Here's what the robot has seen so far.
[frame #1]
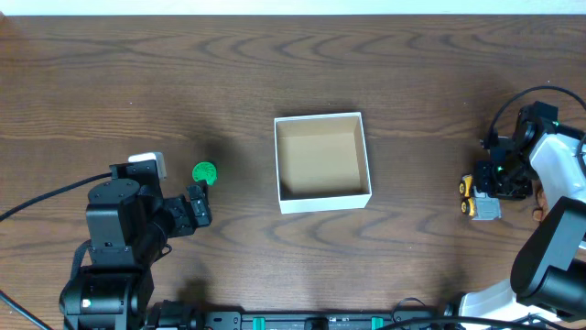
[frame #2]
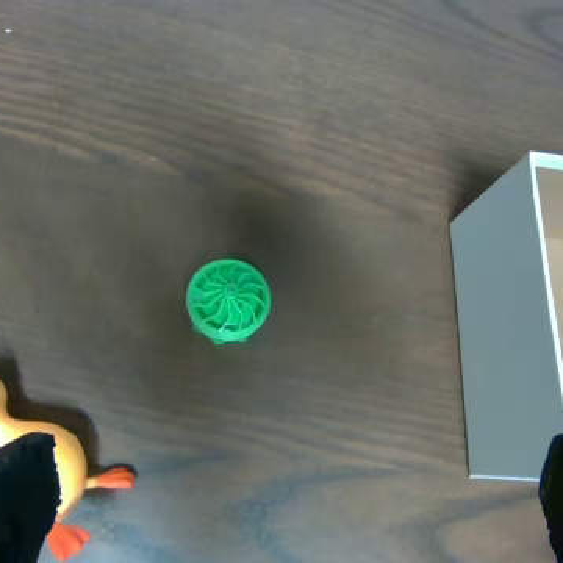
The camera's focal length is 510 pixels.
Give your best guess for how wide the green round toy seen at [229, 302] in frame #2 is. 5.1 cm
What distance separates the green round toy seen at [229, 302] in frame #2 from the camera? 30.7 cm
